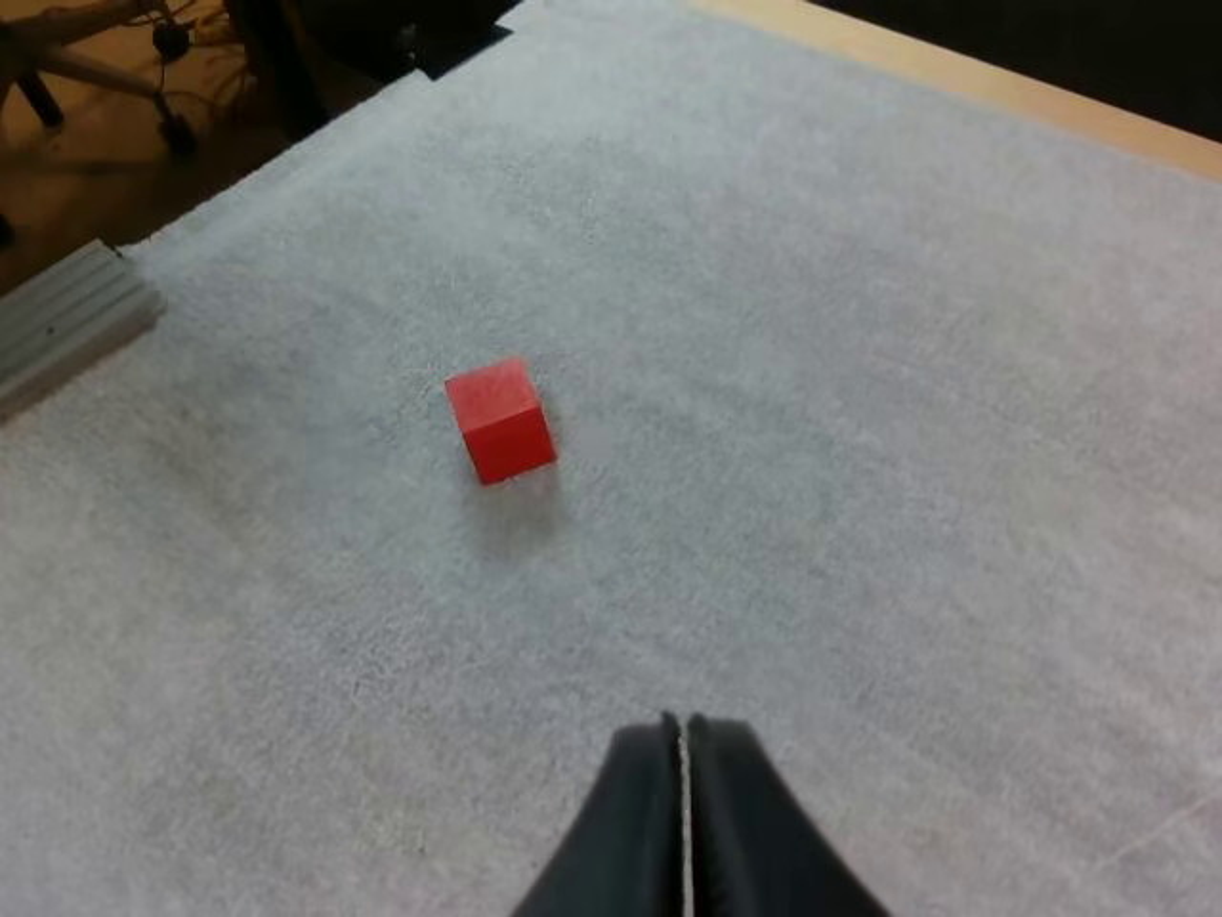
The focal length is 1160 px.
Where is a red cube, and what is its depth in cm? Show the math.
Position in the image: (493, 400)
Opposite edges: (483, 368), (520, 473)
Size in the image = sqrt((520 - 483)^2 + (473 - 368)^2) = 111 px
Real size ≈ 5.3 cm
Depth = focal length * real size / size in the image = 1160 * 5.3 / 111 = 55.4 cm
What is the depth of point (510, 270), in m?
0.67
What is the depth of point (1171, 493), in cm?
50.0
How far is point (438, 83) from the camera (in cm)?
80.3
